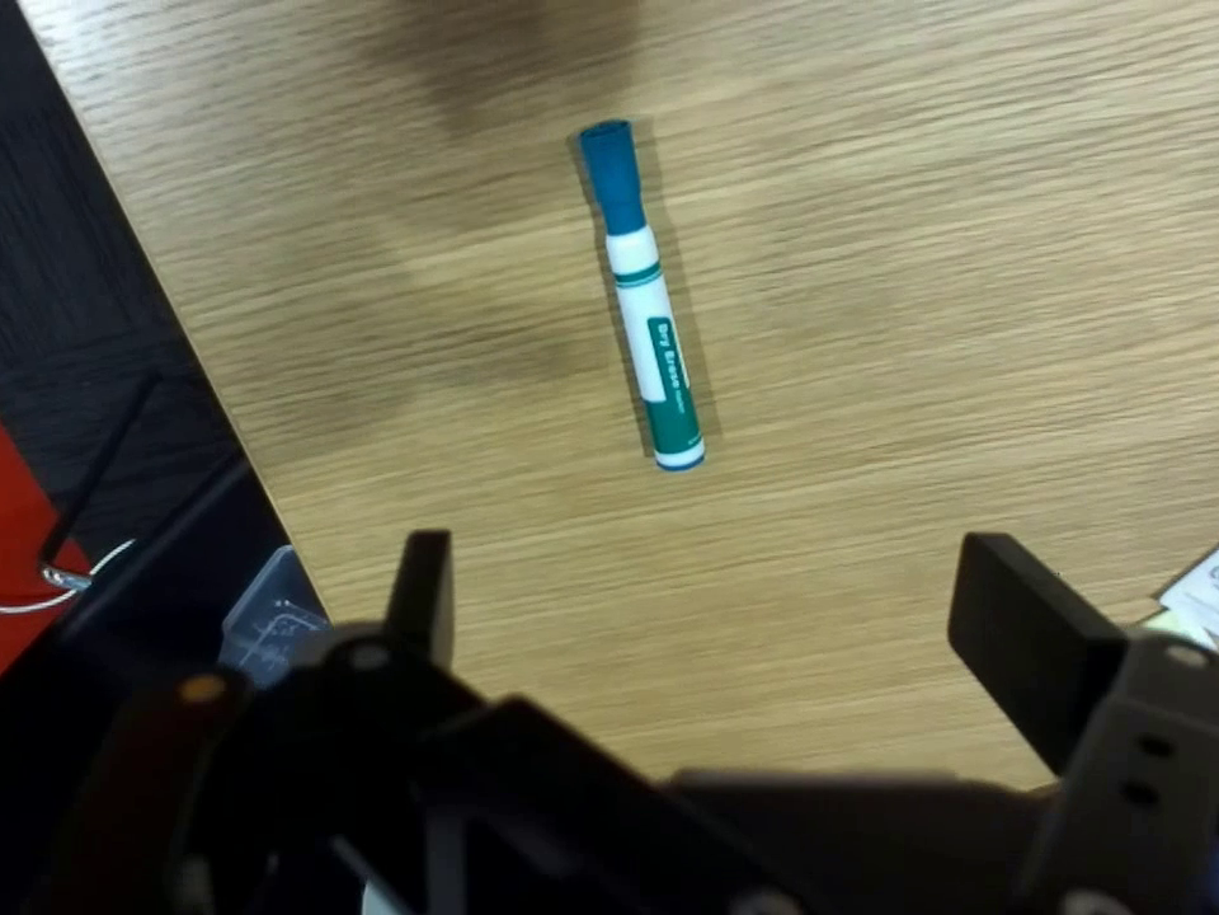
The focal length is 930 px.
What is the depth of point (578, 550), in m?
0.42
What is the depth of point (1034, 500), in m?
0.39
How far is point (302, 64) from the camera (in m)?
0.31
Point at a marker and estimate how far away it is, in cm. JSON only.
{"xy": [605, 141], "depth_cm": 30.7}
